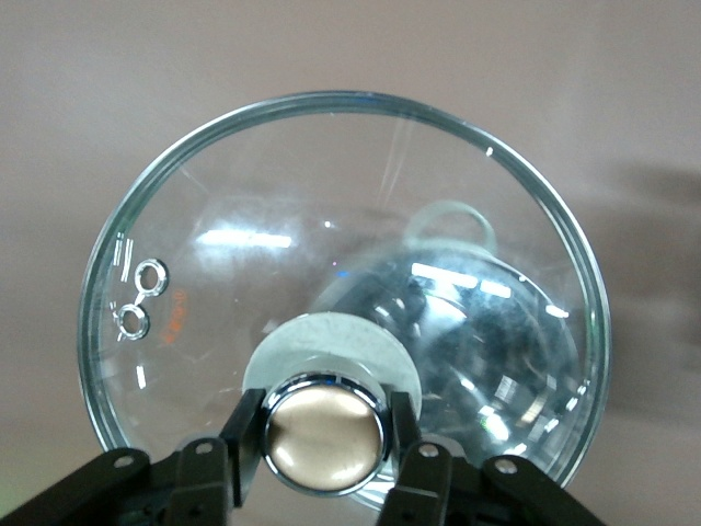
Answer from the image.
Say which is more distant from the camera: the spot at x=334, y=446 or the spot at x=487, y=261. -> the spot at x=487, y=261
Say which is more distant from the camera: the spot at x=297, y=430 or the spot at x=510, y=299. -> the spot at x=510, y=299
Say which is more distant from the camera: the spot at x=168, y=349 or the spot at x=515, y=73. -> the spot at x=515, y=73
